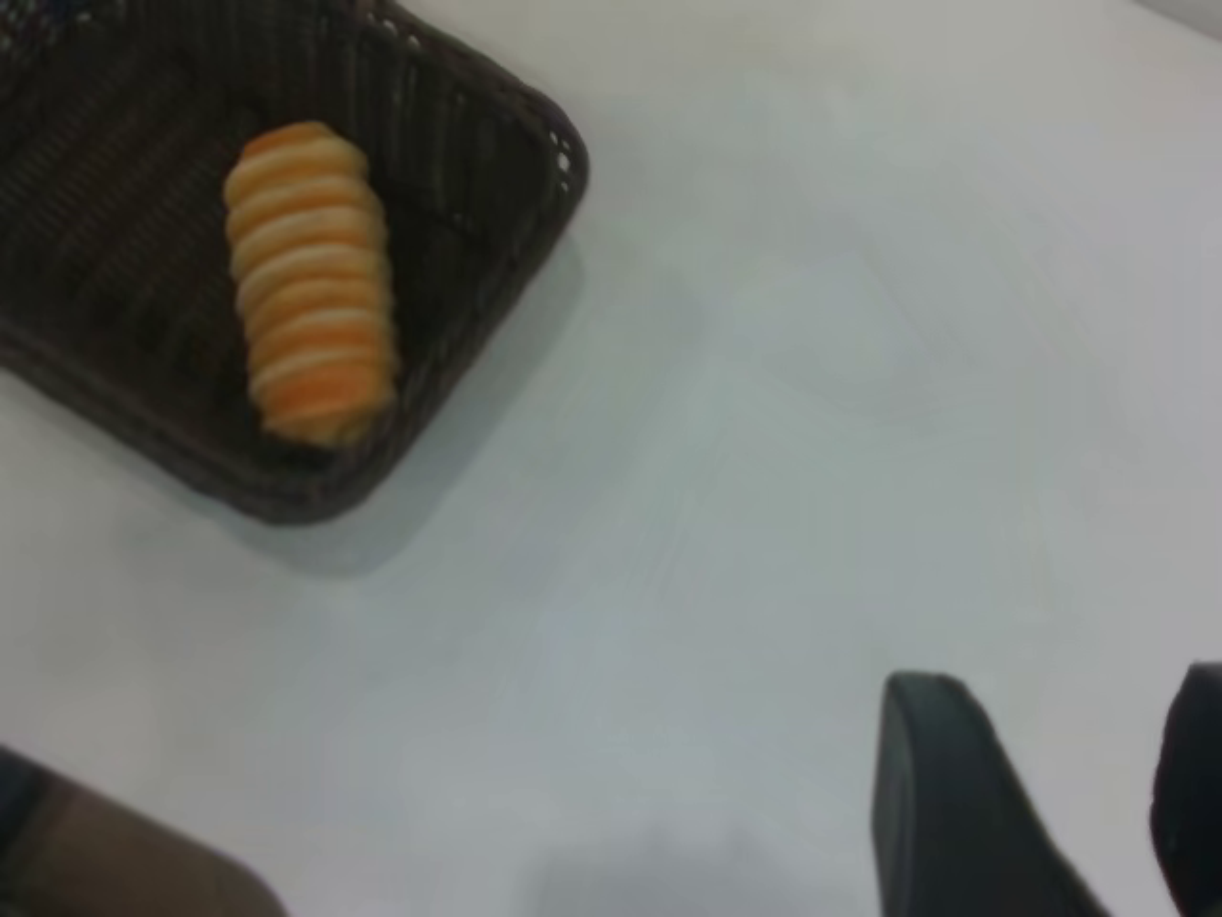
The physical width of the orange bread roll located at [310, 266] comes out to 5.9 centimetres.
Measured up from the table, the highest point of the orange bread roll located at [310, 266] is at 7.3 centimetres.
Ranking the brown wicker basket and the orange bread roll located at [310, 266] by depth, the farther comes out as the brown wicker basket.
